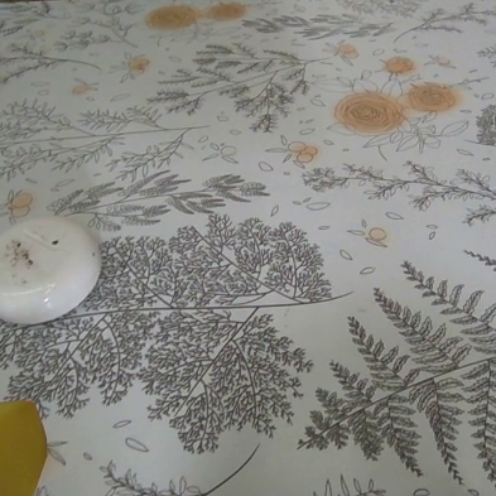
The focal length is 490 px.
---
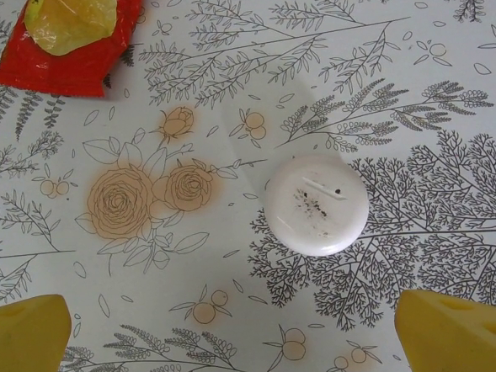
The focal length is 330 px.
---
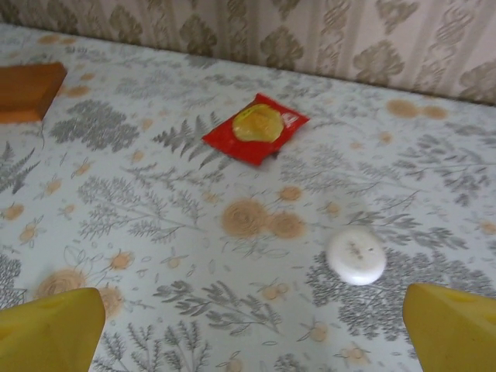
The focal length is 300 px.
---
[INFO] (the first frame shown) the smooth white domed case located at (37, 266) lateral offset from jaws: left by 9.6 cm
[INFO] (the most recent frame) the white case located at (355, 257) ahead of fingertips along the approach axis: 13.0 cm
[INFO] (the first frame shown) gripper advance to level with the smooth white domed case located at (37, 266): 9.9 cm
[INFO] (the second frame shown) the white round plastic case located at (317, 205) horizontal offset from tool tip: right by 4.0 cm
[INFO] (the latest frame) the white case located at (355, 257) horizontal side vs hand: right
